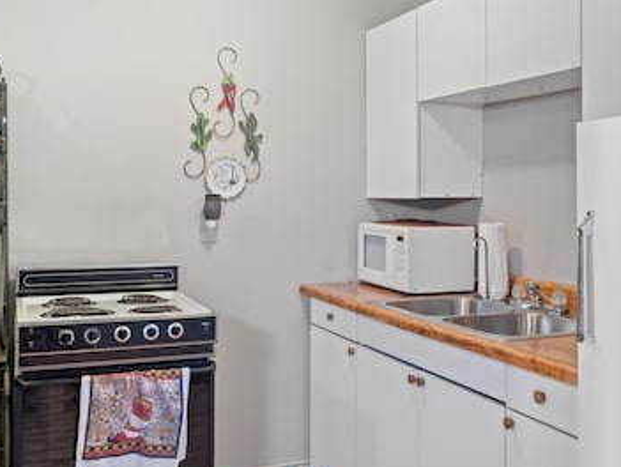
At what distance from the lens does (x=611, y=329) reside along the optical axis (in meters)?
1.74

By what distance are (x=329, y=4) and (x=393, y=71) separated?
0.50 meters

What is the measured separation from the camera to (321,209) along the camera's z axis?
355 centimetres

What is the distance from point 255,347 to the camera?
3.46 m

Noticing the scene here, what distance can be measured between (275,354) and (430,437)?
111 centimetres

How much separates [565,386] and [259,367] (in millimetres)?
1776

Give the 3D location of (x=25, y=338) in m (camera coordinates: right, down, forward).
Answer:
(-0.91, 0.34, 2.45)

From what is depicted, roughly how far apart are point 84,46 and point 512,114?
1795mm

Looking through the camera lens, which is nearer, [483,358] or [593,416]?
[593,416]

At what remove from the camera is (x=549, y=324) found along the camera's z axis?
272cm

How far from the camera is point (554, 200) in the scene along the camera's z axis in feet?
9.35

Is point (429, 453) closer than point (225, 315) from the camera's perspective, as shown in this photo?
Yes

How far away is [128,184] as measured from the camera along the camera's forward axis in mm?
3209

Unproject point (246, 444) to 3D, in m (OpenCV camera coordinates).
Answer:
(-0.29, 0.95, 3.46)

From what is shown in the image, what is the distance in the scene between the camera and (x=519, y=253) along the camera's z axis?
3.06 m

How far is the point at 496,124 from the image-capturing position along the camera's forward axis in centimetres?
318

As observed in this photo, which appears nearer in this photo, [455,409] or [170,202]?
[455,409]

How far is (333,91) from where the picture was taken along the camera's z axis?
356 centimetres

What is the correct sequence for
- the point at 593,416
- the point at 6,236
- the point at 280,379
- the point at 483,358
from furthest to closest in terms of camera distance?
1. the point at 280,379
2. the point at 6,236
3. the point at 483,358
4. the point at 593,416

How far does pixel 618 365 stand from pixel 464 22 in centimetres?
154

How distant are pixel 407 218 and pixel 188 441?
1.60 metres

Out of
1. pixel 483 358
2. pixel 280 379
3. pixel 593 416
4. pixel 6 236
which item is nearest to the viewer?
pixel 593 416

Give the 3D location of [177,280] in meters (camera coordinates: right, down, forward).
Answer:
(-0.57, 0.20, 3.25)
